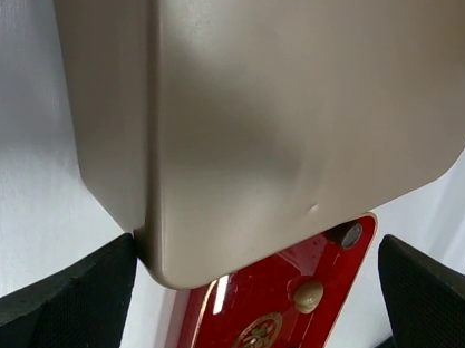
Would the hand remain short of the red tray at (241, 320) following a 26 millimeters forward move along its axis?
Yes.
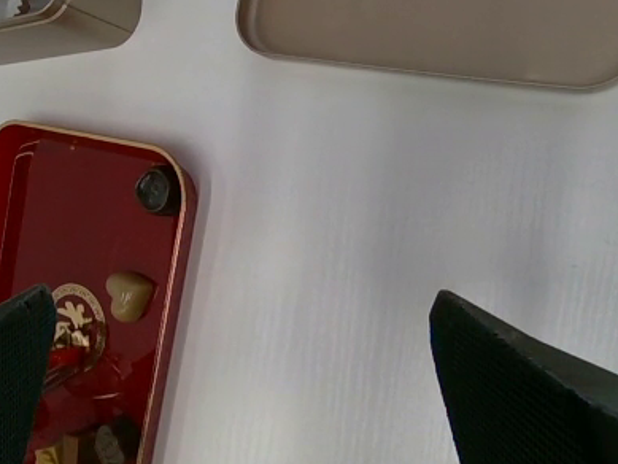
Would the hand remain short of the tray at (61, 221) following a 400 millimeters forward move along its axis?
No.
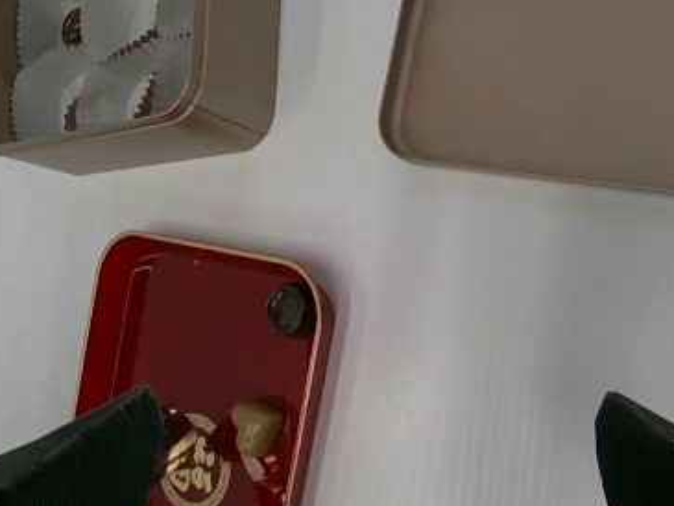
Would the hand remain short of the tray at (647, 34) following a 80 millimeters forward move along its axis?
Yes.
